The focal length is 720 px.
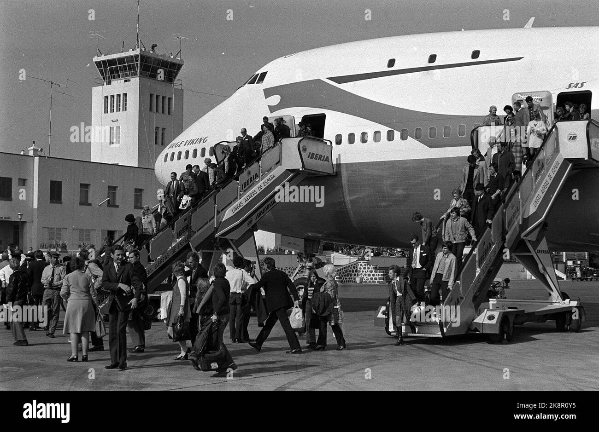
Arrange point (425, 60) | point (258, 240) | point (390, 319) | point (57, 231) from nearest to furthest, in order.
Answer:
point (390, 319), point (425, 60), point (57, 231), point (258, 240)

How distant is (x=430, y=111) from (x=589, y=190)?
172 inches

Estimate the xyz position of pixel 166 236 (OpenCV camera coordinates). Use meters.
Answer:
(-3.69, 0.57, 20.06)

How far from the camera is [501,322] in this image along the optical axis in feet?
48.5

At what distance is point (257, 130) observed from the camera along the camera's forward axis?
22281 mm

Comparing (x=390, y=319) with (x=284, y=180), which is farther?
(x=284, y=180)

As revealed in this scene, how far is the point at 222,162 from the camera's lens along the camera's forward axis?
68.8 feet

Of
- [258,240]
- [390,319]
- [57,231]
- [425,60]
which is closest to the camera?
[390,319]

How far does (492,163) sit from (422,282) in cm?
342

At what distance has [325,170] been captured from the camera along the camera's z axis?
66.1ft

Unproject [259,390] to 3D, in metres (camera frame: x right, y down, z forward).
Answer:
(-0.53, 2.34, 9.70)

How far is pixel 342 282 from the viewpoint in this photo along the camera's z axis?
5403cm

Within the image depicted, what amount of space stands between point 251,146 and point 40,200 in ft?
126

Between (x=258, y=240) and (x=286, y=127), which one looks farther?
(x=258, y=240)

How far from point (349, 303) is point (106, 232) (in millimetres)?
37905

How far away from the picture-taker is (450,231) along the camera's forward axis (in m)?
16.2

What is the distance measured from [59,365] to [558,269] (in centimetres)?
5583

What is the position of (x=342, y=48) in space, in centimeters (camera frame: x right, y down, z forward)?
(125, -491, 2128)

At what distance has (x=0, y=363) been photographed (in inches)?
480

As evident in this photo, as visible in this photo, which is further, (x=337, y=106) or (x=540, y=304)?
(x=337, y=106)

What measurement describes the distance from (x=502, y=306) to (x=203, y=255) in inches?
334

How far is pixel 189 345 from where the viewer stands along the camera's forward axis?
14719 mm

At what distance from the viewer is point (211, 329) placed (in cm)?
1098
